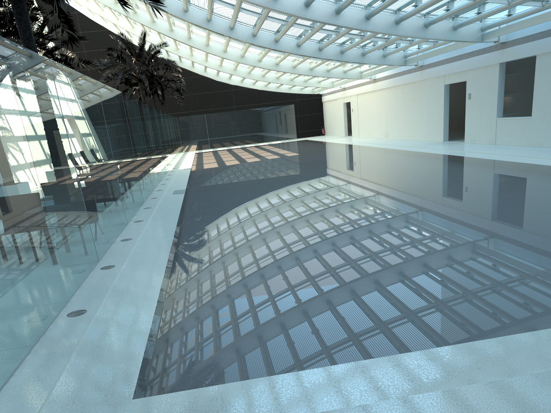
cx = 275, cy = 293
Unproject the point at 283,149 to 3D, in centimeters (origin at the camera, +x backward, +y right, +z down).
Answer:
(-2817, 47, -868)

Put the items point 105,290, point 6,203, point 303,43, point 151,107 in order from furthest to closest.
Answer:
point 303,43
point 151,107
point 105,290
point 6,203

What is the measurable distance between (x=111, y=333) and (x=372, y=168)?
1178cm

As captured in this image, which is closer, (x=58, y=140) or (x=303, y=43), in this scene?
(x=58, y=140)

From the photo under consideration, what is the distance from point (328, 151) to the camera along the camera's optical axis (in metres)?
22.7

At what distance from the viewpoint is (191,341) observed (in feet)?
13.1

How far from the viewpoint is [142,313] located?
4.71 metres

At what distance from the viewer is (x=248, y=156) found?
25.5m

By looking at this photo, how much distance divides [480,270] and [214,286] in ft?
9.32

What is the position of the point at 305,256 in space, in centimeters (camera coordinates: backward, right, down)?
(-605, 39, -48)

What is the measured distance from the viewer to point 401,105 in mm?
23841

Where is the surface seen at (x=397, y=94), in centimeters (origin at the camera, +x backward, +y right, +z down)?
(-2403, 627, -1019)

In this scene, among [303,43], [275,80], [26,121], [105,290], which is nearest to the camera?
[26,121]

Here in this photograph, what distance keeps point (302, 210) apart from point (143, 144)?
7.07m

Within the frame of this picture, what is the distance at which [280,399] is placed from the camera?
298 cm

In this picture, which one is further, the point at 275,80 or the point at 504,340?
the point at 275,80

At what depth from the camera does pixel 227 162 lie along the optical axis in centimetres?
2307

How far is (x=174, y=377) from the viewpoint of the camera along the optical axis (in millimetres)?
3436

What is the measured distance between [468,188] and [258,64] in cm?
1963

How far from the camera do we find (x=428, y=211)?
25.6 ft

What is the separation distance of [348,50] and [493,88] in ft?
22.3

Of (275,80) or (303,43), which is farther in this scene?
(275,80)

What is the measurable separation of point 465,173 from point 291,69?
17.6 metres
